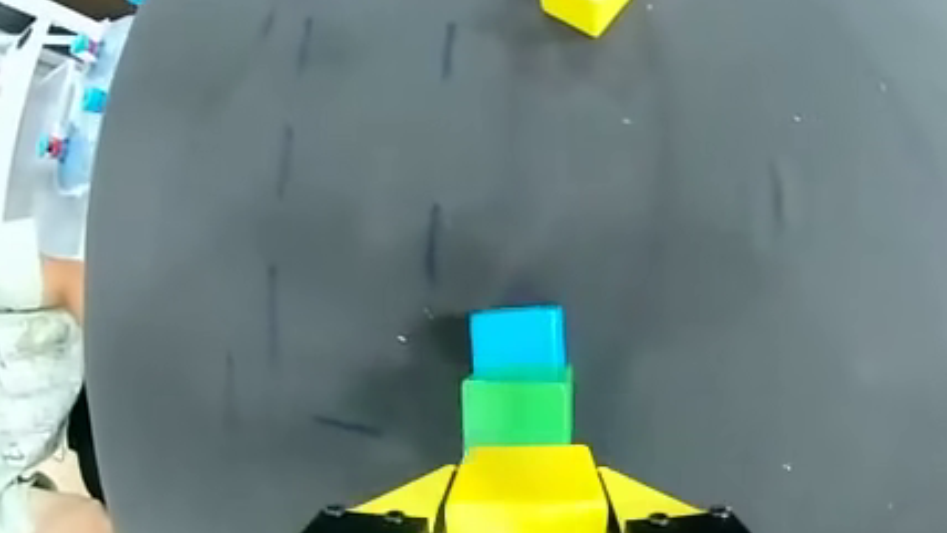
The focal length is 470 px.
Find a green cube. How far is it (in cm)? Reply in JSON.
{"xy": [501, 410], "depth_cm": 13.0}
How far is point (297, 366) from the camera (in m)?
0.20
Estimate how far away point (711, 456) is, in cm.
17.8
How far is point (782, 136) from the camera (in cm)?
17.1
